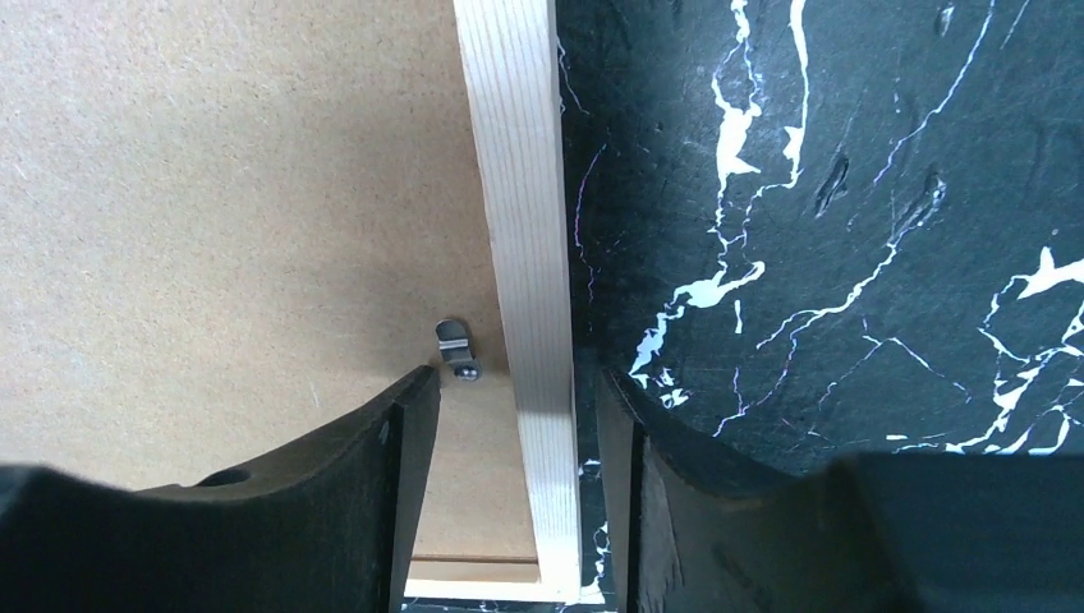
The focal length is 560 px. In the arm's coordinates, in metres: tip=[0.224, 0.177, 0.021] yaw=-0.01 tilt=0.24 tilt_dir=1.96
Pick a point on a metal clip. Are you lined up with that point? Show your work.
Metal clip: pixel (453, 341)
Spot straight below the gripper: (513, 377)
Offset right in the image ≈ -0.016 m
Offset up in the image ≈ 0.012 m
Image right, in the arm's axes = (cos(yaw), sin(yaw)) = (cos(-0.01), sin(-0.01)) = (1.000, -0.010)
Image up, in the arm's axes = (-sin(yaw), cos(yaw)) = (0.010, 1.000)
Move = offset right * image right + offset up * image up = -0.016 * (1.000, -0.010) + 0.012 * (0.010, 1.000) = (-0.016, 0.012) m
Goal = tip + move = (0.224, 0.177) + (-0.016, 0.012) = (0.208, 0.189) m
Distance to move = sqrt((-0.016)^2 + 0.012^2) = 0.02000 m
Lined up (within 0.02 m)? 0.02000 >= 0.02, so no
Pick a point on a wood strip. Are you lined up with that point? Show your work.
Wood strip: pixel (506, 28)
Spot straight below the gripper: (513, 377)
Offset right in the image ≈ 0.002 m
Offset up in the image ≈ 0.086 m
Image right, in the arm's axes = (cos(yaw), sin(yaw)) = (cos(-0.01), sin(-0.01)) = (1.000, -0.010)
Image up, in the arm's axes = (-sin(yaw), cos(yaw)) = (0.010, 1.000)
Move = offset right * image right + offset up * image up = 0.002 * (1.000, -0.010) + 0.086 * (0.010, 1.000) = (0.003, 0.086) m
Goal = tip + move = (0.224, 0.177) + (0.003, 0.086) = (0.227, 0.263) m
Distance to move = sqrt(0.003^2 + 0.086^2) = 0.086 m
Lined up (within 0.02 m)? 0.086 >= 0.02, so no
